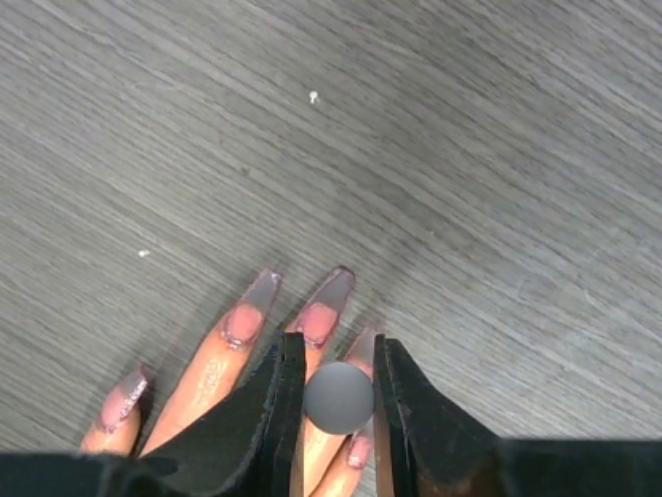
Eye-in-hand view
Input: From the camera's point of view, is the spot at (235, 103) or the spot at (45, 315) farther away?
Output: the spot at (45, 315)
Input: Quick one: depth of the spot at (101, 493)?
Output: ~3.4 cm
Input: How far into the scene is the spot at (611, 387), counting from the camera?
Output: ~18.1 cm
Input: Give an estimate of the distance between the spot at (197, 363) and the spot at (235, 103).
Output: ~7.6 cm
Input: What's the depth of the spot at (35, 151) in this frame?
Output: ~19.2 cm
